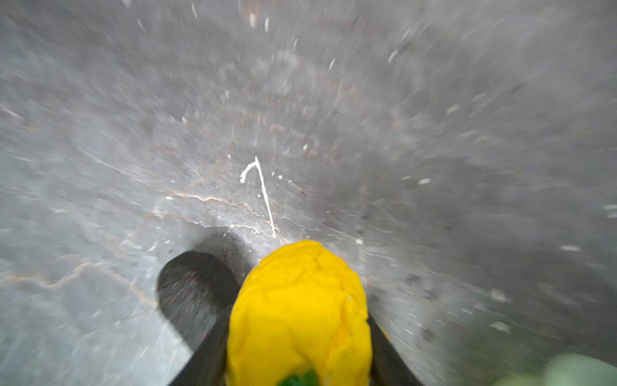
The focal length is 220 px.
Is the gap between the camera and the spot at (496,60) smaller than 100mm? Reply YES or NO.

NO.

How far away does the spot at (99,256) sit from the point where this was shot?

Approximately 192mm.

What depth would a depth sensor at the camera report for the spot at (501,46)?

Approximately 197mm.

Guess how far the spot at (201,83) is from the lens.

Approximately 199mm.

Is the spot at (236,85) less than 120mm out from the lens? Reply YES or NO.

NO.

Distance of the spot at (431,335) from the lens?

Approximately 185mm.

What's the length of the vector from the spot at (99,256) to the spot at (236,85)?

Approximately 187mm.

Quick one: depth of the spot at (306,193)?

Approximately 192mm.

